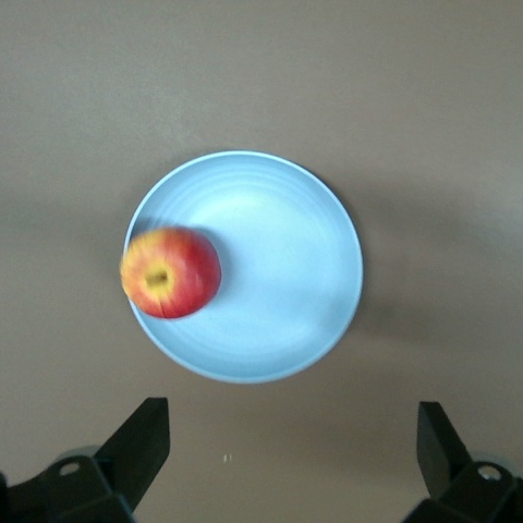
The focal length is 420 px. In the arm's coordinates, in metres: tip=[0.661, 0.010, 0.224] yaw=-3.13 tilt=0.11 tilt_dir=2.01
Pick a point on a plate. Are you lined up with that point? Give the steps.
Plate: at (284, 282)
Spot straight below the gripper: (297, 289)
Error right in the picture ~ -0.010 m
Error up in the picture ~ 0.007 m
Picture right, in the arm's axes = (cos(yaw), sin(yaw)) = (cos(-3.13), sin(-3.13)) = (-1.000, -0.012)
Picture up, in the arm's axes = (-sin(yaw), cos(yaw)) = (0.012, -1.000)
Move = error right * picture right + error up * picture up = -0.010 * (-1.000, -0.012) + 0.007 * (0.012, -1.000) = (0.010, -0.007) m
Target = tip + move = (0.661, 0.010) + (0.010, -0.007) = (0.671, 0.003) m
Length of the move = sqrt(0.010**2 + (-0.007)**2) = 0.012 m
Lined up (within 0.02 m)? 0.012 < 0.02, so yes
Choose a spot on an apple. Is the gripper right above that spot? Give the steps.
Apple: at (170, 272)
Spot straight below the gripper: (297, 289)
Error right in the picture ~ -0.096 m
Error up in the picture ~ 0.027 m
Picture right, in the arm's axes = (cos(yaw), sin(yaw)) = (cos(-3.13), sin(-3.13)) = (-1.000, -0.012)
Picture up, in the arm's axes = (-sin(yaw), cos(yaw)) = (0.012, -1.000)
Move = error right * picture right + error up * picture up = -0.096 * (-1.000, -0.012) + 0.027 * (0.012, -1.000) = (0.096, -0.026) m
Target = tip + move = (0.661, 0.010) + (0.096, -0.026) = (0.757, -0.016) m
Length of the move = sqrt(0.096**2 + (-0.026)**2) = 0.099 m
Lined up (within 0.02 m)? 0.099 >= 0.02, so no
